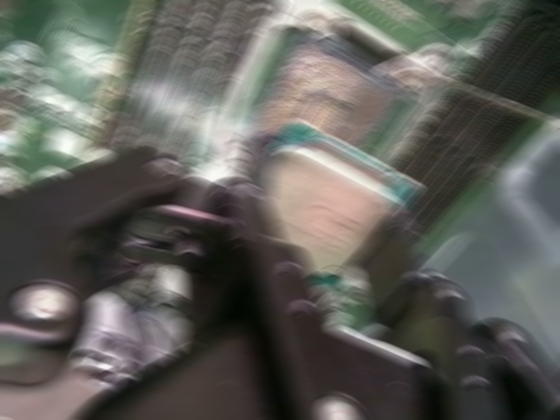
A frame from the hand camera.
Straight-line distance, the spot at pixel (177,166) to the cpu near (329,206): 5.5 centimeters.
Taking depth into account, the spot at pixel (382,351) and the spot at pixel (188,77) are 14.2 centimeters apart.
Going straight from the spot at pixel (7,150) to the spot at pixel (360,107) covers 15.8 centimeters.
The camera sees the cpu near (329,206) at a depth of 14.6 centimeters.
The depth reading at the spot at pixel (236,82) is 19.0 centimeters.
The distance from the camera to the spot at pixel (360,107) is 19.3 centimeters.
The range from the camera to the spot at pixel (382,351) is 9.1 centimeters.
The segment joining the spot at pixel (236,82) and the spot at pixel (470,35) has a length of 9.8 centimeters.
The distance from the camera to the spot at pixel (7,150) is 20.2 centimeters.
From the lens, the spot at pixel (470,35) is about 17.9 centimeters away.
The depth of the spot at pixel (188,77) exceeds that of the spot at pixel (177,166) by 7.7 centimeters.
